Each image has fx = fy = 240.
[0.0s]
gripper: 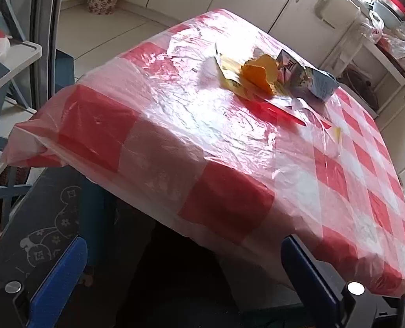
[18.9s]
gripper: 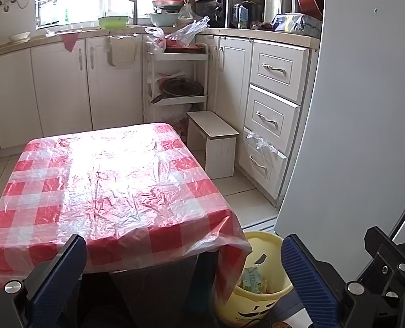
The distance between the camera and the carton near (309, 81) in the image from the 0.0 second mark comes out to 0.314m.
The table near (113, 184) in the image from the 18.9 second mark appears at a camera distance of 0.515m.
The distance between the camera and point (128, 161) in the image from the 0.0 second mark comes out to 0.157m.
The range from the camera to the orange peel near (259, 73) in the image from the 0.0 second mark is 0.257m.
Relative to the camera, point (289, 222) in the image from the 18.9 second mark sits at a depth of 0.788m.
